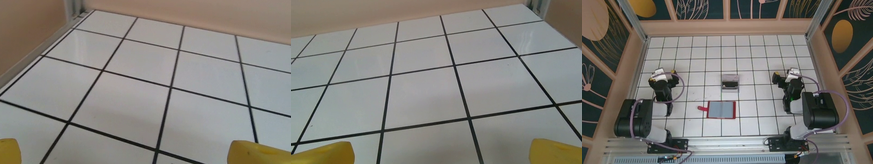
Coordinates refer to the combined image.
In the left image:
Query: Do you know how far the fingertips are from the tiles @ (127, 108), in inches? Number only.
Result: 6.4
